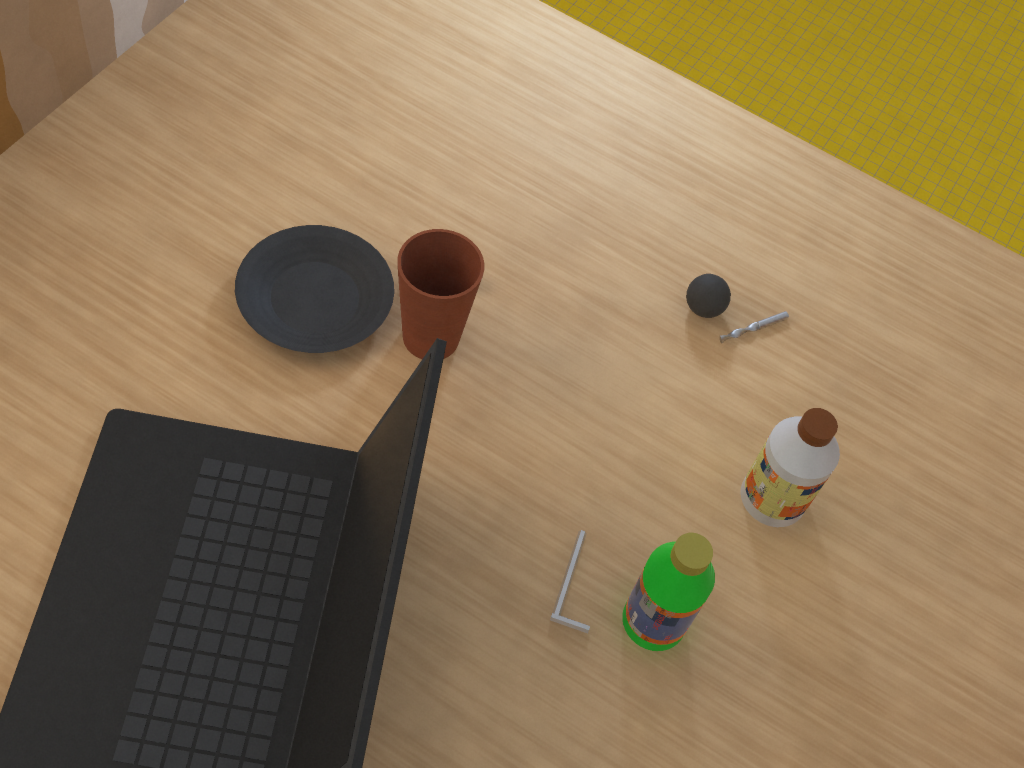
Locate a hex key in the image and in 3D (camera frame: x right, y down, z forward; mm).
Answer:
(566, 586), at (46, 171, 1124)

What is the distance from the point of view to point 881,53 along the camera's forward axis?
8.067ft

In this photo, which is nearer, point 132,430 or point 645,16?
point 132,430

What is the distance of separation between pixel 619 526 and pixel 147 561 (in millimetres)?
400

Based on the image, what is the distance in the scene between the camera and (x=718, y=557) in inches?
45.84

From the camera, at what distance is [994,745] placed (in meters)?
1.104

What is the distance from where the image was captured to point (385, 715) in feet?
3.453

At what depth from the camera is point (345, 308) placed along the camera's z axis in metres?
1.249

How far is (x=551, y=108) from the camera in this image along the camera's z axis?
1.425m

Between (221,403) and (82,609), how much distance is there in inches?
8.73

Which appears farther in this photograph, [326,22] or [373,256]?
[326,22]

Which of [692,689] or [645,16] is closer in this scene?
[692,689]

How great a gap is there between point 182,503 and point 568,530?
329mm

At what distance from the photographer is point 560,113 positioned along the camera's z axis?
1.423m

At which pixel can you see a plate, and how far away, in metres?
(314, 288), 1.257 metres

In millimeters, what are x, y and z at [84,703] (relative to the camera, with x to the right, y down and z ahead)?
(-326, 243, 1016)

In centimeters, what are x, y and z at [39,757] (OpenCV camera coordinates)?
(-35.1, 27.7, 99.0)

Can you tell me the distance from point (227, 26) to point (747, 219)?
590 mm

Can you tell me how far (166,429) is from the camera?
114.9 cm
